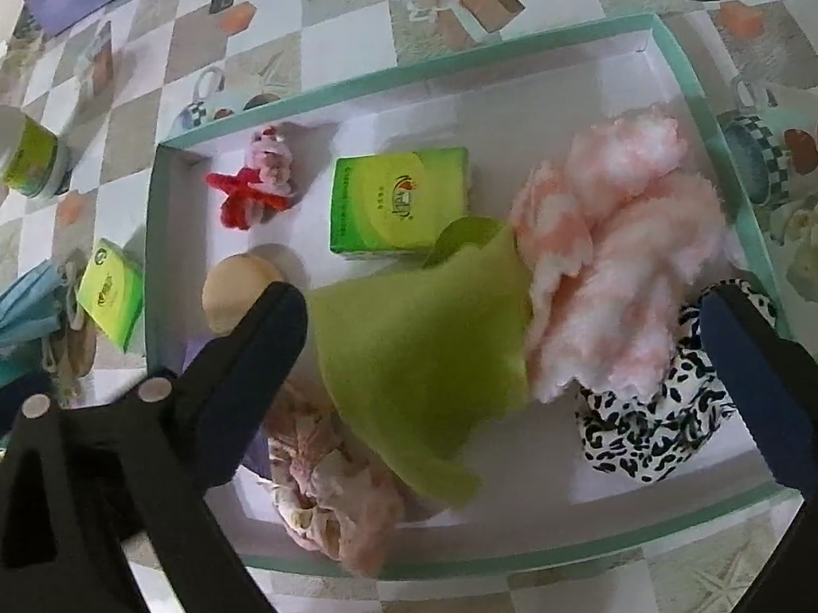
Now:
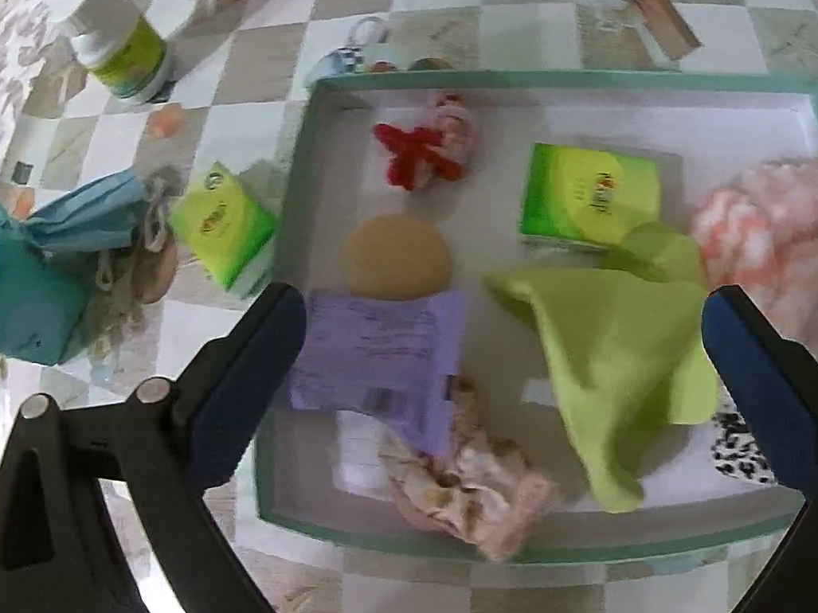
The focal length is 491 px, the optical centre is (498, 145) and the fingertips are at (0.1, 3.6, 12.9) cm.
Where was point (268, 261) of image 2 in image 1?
[143, 320]
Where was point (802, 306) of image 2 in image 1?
[620, 283]
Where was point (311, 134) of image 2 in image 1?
[162, 195]
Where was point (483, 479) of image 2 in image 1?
[329, 499]
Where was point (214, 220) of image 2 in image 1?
[105, 291]
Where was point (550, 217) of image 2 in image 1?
[356, 232]
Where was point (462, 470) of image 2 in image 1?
[316, 491]
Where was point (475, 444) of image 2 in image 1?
[322, 466]
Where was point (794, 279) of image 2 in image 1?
[614, 253]
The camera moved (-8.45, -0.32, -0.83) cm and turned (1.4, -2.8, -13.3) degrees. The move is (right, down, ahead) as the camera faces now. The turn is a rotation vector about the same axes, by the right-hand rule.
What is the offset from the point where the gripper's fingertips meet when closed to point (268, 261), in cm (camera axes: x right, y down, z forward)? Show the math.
Match in image 1: (143, 320)
Lens distortion: too large to triangulate
Depth by eye: about 23.1 cm
Right of the camera: about -12.0 cm
Down from the camera: about 6.1 cm
From the fingertips = (right, down, depth) - fingertips = (-12.0, 6.1, 23.1) - (0.1, 3.6, 12.9) = (-12.1, 2.5, 10.2) cm
Between the fingers? no
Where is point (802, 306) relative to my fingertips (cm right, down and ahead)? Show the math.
Match in image 1: (620, 283)
Lens distortion: too large to triangulate
Depth by eye: about 16.3 cm
Right of the camera: about 12.3 cm
Down from the camera: about 6.5 cm
From the fingertips = (right, down, depth) - fingertips = (12.3, 6.5, 16.3) - (0.1, 3.6, 12.9) = (12.2, 2.9, 3.4) cm
Between the fingers? no
